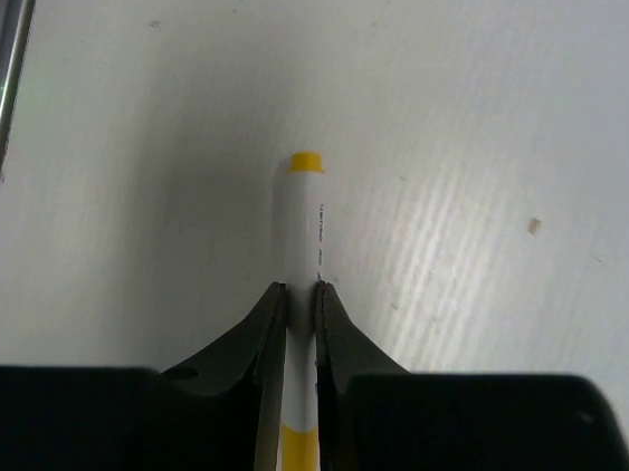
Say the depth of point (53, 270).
17.6 cm
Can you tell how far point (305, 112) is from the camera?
16.9 cm
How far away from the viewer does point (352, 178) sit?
17.0 cm
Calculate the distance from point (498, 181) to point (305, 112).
7.9 cm
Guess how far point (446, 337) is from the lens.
17.2 cm
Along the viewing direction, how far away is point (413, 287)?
17.1 cm
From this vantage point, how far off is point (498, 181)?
16.8 cm
